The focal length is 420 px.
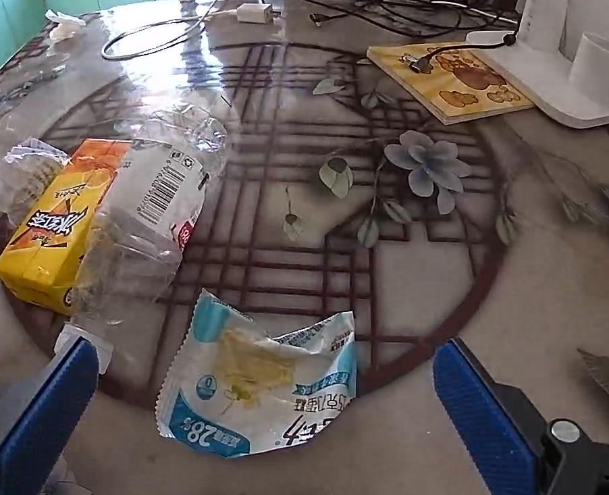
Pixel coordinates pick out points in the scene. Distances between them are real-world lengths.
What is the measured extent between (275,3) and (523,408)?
2.109ft

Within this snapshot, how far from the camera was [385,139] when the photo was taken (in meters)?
0.343

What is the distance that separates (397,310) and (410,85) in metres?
0.254

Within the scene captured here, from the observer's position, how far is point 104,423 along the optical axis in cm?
19.3

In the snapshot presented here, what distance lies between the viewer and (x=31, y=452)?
0.066 meters

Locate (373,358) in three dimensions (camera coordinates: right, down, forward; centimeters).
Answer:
(3.8, 6.1, 22.2)

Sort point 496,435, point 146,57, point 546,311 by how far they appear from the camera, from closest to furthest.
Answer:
point 496,435 < point 546,311 < point 146,57

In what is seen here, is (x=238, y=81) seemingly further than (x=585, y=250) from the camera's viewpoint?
Yes

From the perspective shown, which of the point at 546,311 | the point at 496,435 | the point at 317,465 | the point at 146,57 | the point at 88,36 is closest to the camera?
the point at 496,435

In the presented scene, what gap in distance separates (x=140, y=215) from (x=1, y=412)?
0.524 ft

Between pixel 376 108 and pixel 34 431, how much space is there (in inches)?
14.61

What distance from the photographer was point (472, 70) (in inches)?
16.53

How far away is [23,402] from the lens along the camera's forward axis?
0.072 m

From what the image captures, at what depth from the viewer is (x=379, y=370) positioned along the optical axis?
0.218 m

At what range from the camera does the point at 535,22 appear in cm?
40.8

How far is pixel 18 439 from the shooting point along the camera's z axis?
6.2 centimetres

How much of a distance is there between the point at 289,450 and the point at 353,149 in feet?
0.773

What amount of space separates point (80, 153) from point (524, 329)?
0.334m

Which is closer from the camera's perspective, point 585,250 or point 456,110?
point 585,250

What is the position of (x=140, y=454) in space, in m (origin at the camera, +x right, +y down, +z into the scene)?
(-0.082, 0.109, 0.184)

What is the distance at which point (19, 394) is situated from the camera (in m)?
0.074

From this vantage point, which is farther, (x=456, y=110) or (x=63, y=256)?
(x=456, y=110)

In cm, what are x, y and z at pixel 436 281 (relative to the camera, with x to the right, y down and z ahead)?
(8.4, 2.2, 25.3)
